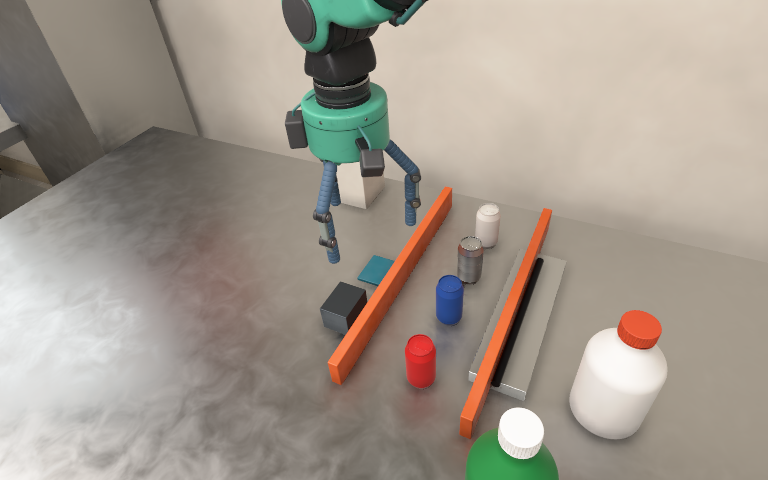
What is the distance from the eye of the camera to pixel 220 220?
1.25m

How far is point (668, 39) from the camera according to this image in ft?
3.61

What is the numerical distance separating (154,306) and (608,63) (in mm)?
1205

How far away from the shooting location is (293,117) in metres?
0.56

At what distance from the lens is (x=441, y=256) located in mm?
1090

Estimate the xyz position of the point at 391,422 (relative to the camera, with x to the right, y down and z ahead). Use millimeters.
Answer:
(12, 303, 800)

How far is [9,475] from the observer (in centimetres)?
77.7

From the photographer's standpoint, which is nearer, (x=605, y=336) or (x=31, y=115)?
(x=605, y=336)

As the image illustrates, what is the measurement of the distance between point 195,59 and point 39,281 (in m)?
1.05

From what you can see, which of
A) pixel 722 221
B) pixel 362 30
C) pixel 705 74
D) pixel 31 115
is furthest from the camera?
pixel 31 115

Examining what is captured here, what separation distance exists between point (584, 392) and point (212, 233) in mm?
913

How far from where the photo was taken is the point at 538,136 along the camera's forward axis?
4.554 ft

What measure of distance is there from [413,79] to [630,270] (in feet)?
2.71

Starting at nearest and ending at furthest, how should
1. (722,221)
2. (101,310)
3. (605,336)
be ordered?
1. (605,336)
2. (101,310)
3. (722,221)

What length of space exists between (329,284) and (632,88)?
2.914 feet

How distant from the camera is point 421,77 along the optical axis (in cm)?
143.9

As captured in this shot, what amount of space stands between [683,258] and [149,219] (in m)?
1.29

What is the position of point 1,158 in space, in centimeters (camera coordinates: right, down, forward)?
(-250.6, -53.4, 315.4)

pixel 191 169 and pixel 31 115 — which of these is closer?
pixel 191 169

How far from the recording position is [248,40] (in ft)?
5.40

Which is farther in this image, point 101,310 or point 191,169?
point 191,169

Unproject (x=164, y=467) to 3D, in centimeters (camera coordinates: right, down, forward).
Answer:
(-35.1, 36.4, 77.0)

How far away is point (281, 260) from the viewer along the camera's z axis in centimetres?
111.8
